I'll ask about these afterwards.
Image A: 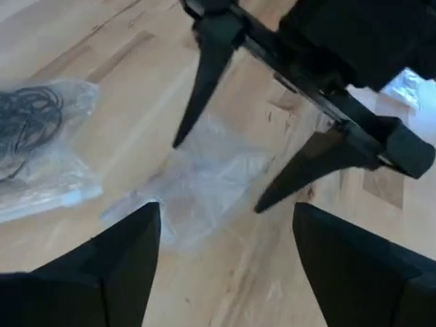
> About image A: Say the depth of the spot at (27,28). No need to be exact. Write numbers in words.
Three hundred thirty-seven millimetres
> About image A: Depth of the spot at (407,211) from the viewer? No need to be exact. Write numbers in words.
Three hundred twenty-eight millimetres
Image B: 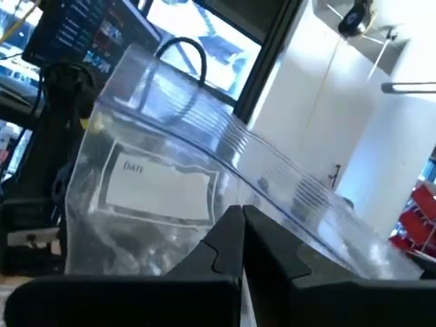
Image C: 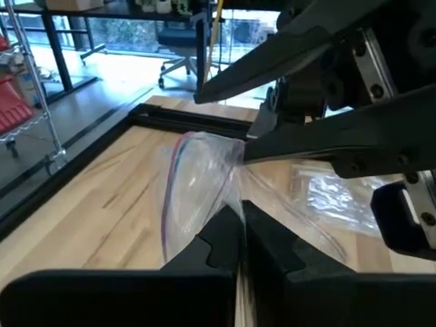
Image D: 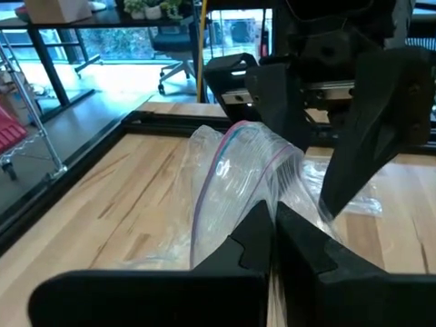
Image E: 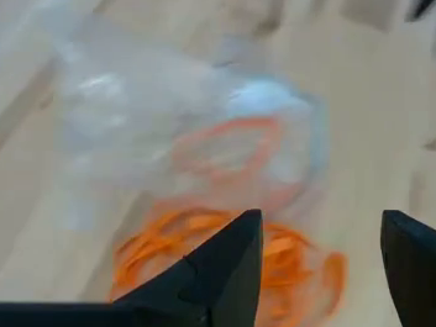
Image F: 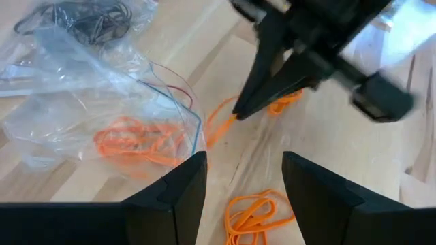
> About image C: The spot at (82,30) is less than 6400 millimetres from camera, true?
Yes
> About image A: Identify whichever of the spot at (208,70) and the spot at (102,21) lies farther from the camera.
The spot at (102,21)
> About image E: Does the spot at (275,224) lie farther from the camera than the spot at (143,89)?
No
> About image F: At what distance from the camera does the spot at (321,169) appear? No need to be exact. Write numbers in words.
Seventy-nine millimetres
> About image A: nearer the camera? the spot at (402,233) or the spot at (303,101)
The spot at (402,233)
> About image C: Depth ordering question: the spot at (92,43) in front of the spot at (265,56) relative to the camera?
No
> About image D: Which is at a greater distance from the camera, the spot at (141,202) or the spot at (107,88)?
The spot at (107,88)
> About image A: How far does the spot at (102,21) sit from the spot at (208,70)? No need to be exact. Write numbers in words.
Two hundred sixty-three millimetres
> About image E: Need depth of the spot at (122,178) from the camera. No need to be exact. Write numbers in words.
Two hundred sixty-six millimetres
